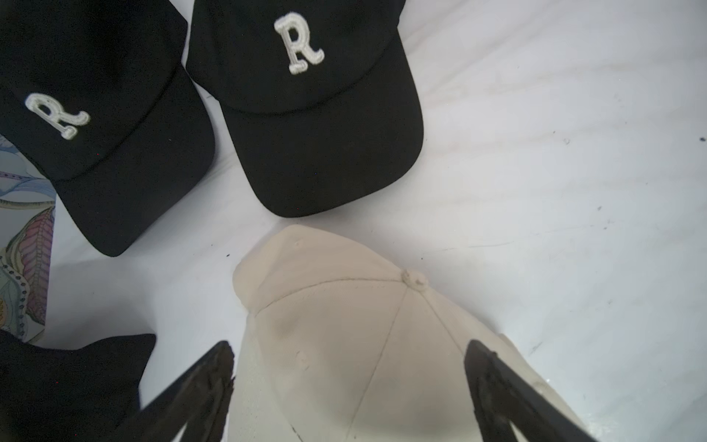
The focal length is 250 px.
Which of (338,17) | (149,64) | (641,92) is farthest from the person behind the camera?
(149,64)

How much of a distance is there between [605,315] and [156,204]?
0.360 meters

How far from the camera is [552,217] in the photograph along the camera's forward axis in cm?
18.4

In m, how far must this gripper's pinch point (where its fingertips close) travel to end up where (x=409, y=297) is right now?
0.042

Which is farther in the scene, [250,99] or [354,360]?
[250,99]

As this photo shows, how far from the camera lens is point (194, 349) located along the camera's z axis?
0.215m

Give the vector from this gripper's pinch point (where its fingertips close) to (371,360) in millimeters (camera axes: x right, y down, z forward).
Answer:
(9, 10, 16)

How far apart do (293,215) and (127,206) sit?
0.519ft

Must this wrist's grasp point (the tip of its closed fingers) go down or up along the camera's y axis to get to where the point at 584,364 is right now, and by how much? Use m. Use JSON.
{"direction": "down", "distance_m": 0.045}

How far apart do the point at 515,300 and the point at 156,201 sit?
30.3 centimetres

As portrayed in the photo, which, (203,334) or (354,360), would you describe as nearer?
(354,360)

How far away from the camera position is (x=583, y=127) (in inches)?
7.38

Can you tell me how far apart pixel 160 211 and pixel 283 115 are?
137mm

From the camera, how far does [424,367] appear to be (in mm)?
107

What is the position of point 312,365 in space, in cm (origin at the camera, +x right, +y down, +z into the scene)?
(-1.7, 6.5, 11.4)

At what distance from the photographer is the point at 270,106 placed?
0.637 ft

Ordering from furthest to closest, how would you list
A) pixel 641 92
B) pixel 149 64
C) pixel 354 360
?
pixel 149 64 → pixel 641 92 → pixel 354 360

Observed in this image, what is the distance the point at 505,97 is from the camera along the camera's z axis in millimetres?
200

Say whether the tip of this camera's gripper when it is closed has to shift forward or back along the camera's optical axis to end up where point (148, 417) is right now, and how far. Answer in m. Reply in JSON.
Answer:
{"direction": "back", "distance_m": 0.033}

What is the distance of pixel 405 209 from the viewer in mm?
202

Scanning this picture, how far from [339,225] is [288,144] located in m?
0.074

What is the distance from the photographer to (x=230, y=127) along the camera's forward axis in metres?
0.224

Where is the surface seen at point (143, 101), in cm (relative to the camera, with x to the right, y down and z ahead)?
(-18.6, -9.5, 22.2)

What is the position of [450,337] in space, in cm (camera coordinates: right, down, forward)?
(4.6, 5.3, 11.4)

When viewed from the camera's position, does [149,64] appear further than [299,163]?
Yes

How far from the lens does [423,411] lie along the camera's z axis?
100mm

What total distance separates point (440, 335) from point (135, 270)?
272 millimetres
